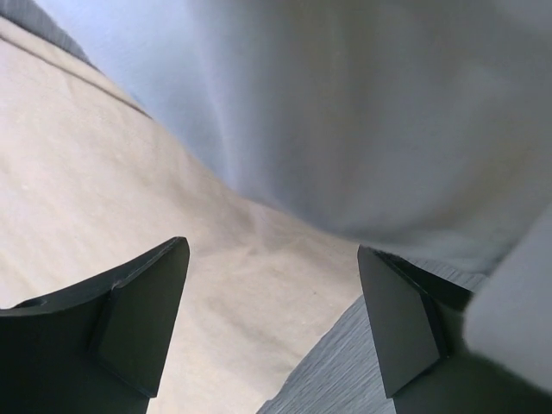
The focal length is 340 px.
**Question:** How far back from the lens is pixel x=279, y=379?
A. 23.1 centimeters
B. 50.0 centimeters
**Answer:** A.

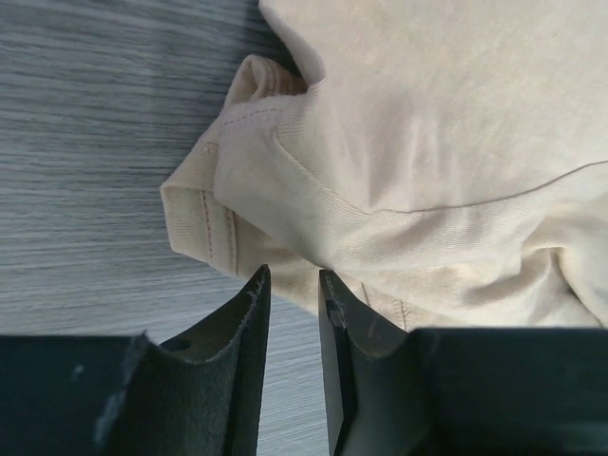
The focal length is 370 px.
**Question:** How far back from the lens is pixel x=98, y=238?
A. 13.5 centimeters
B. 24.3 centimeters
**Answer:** A.

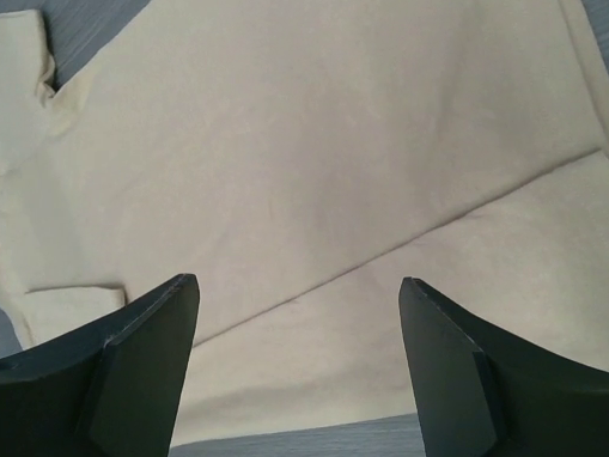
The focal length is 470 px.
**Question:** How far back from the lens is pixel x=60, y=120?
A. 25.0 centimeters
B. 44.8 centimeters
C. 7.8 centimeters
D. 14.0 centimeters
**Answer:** B.

